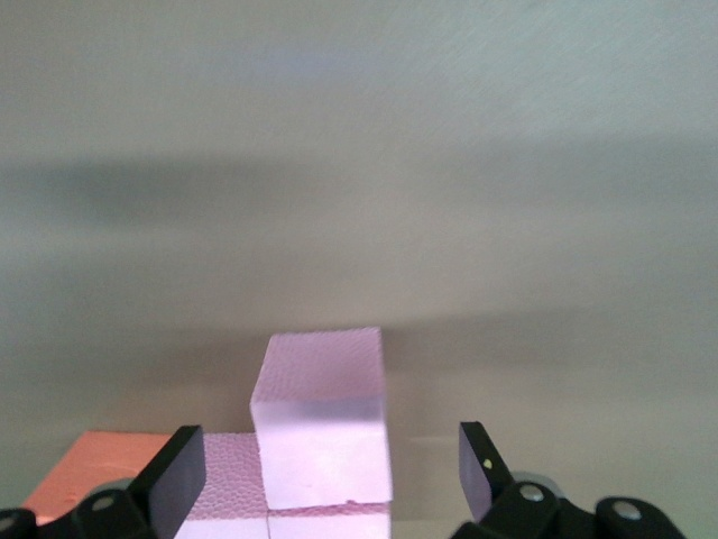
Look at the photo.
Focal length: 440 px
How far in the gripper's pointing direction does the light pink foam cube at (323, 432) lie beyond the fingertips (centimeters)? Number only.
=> 2.4
